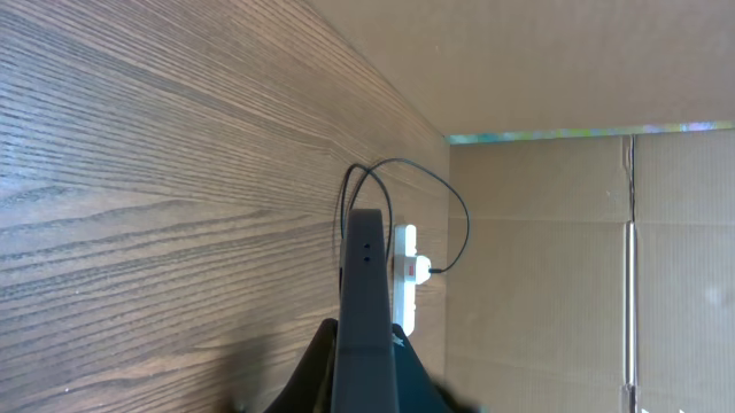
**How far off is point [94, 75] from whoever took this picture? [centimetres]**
23.8 cm.

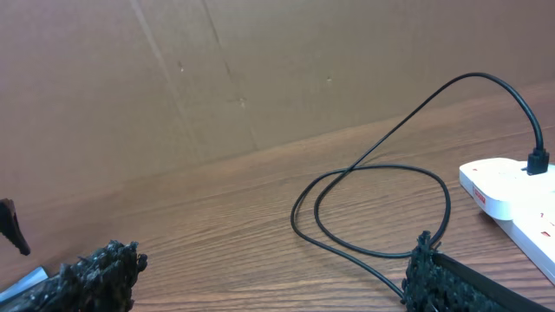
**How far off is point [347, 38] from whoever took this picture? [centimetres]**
53.8 cm.

